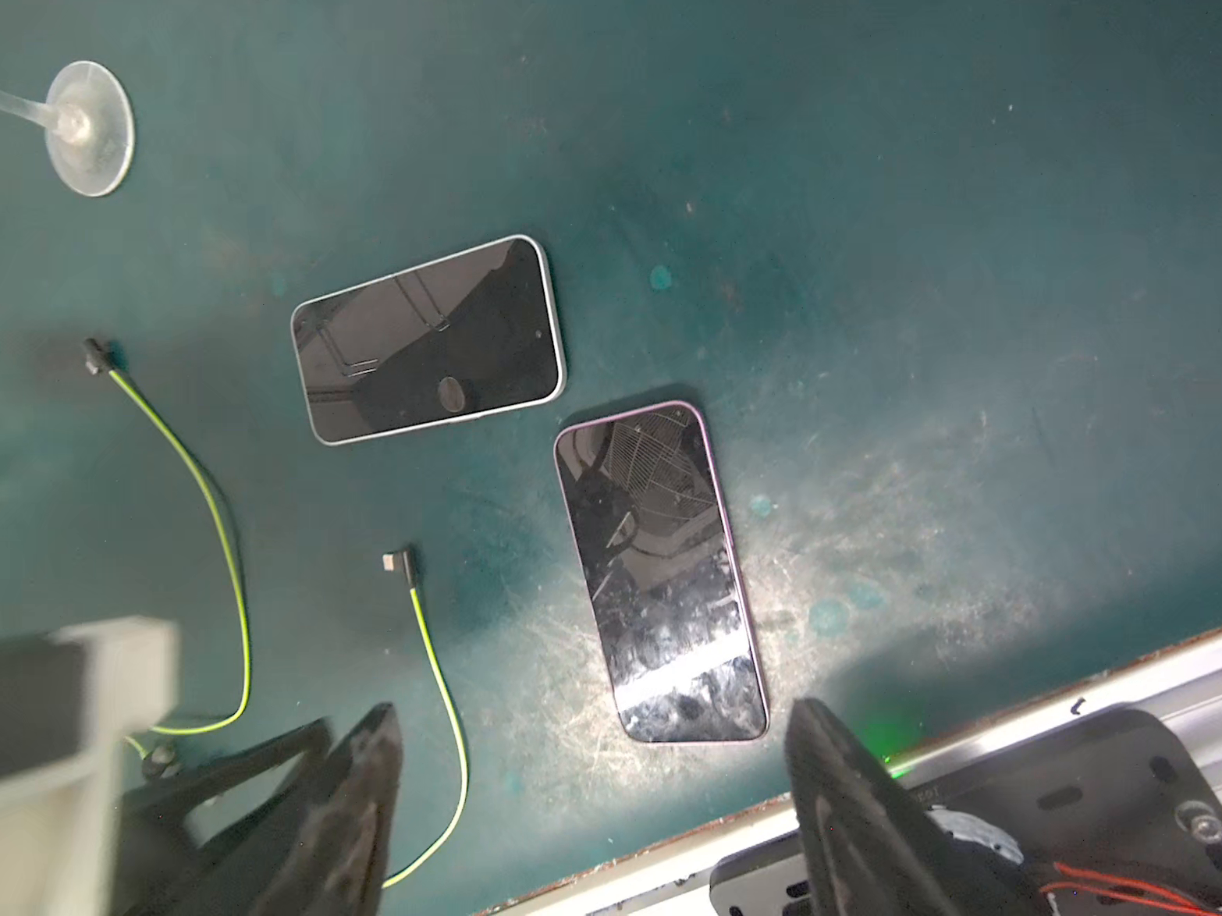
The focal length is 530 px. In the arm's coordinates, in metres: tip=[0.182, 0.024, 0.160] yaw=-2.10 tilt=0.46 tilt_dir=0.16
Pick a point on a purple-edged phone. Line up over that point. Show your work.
Purple-edged phone: pixel (647, 514)
Where the gripper would land: (687, 522)
Offset right in the picture ≈ -0.018 m
Offset up in the picture ≈ 0.001 m
Picture right, in the arm's axes = (cos(yaw), sin(yaw)) = (cos(-2.10), sin(-2.10)) = (-0.505, -0.863)
Picture up, in the arm's axes = (-sin(yaw), cos(yaw)) = (0.863, -0.505)
Move = offset right × picture right + offset up × picture up = -0.018 × (-0.505, -0.863) + 0.001 × (0.863, -0.505) = (0.010, 0.015) m
Target = tip + move = (0.182, 0.024) + (0.010, 0.015) = (0.192, 0.039) m
Distance to move = √(0.010² + 0.015²) = 0.018 m
Already lined up (within 0.02 m)? 0.018 < 0.02, so yes
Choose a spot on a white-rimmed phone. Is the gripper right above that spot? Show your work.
White-rimmed phone: pixel (434, 345)
Where the gripper would land: (687, 522)
Offset right in the picture ≈ -0.129 m
Offset up in the picture ≈ 0.074 m
Picture right, in the arm's axes = (cos(yaw), sin(yaw)) = (cos(-2.10), sin(-2.10)) = (-0.505, -0.863)
Picture up, in the arm's axes = (-sin(yaw), cos(yaw)) = (0.863, -0.505)
Move = offset right × picture right + offset up × picture up = -0.129 × (-0.505, -0.863) + 0.074 × (0.863, -0.505) = (0.129, 0.074) m
Target = tip + move = (0.182, 0.024) + (0.129, 0.074) = (0.311, 0.098) m
Distance to move = √(0.129² + 0.074²) = 0.149 m
Lined up (within 0.02 m)? 0.149 ≥ 0.02, so no
